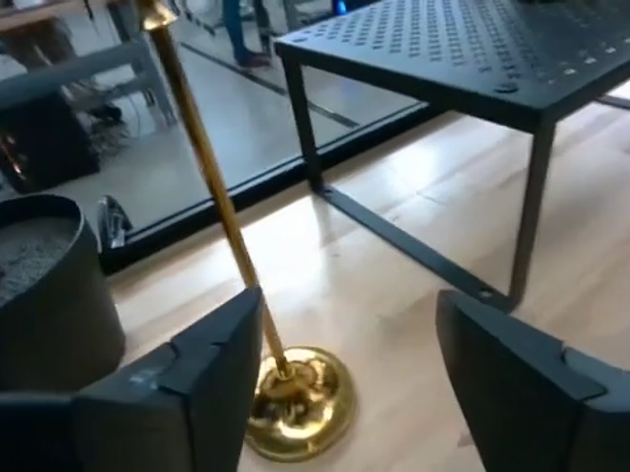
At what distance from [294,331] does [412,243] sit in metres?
0.115

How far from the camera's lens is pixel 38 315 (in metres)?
0.209

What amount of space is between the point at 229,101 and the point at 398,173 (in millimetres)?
2880

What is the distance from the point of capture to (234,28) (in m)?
3.488

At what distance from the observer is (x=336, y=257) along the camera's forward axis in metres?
0.331

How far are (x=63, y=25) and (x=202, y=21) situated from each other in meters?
2.706

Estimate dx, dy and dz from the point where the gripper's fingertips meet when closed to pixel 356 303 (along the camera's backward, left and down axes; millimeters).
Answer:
(-181, -19, 26)

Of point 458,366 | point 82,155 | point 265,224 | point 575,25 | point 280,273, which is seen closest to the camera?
point 458,366

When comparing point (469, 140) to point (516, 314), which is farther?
point (469, 140)

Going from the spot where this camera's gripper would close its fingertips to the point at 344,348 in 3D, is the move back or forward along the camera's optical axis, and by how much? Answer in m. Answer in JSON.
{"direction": "forward", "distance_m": 0.154}

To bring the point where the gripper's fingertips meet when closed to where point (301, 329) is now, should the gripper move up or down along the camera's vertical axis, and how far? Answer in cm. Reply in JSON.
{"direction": "down", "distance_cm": 4.2}

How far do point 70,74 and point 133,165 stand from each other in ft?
2.008

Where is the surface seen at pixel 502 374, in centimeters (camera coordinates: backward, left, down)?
(-7.4, -3.2, 2.4)

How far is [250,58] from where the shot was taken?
3588 millimetres

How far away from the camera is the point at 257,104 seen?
9.614ft

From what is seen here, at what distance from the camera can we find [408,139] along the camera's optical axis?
45.6 centimetres

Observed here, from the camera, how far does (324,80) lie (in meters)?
3.005

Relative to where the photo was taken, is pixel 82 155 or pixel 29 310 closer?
pixel 29 310

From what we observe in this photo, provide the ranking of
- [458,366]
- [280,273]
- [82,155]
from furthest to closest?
[82,155] > [280,273] > [458,366]

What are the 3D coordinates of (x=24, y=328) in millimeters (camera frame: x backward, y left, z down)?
(-205, 143, 45)

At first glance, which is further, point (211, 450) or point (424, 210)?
point (424, 210)

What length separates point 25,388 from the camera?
22.8cm

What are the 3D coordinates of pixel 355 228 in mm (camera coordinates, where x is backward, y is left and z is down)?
(-354, -33, -6)

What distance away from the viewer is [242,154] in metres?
2.390

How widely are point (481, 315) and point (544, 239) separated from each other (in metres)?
0.260

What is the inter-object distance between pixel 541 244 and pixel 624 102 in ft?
0.823

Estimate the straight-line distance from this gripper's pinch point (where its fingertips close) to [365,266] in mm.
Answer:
210
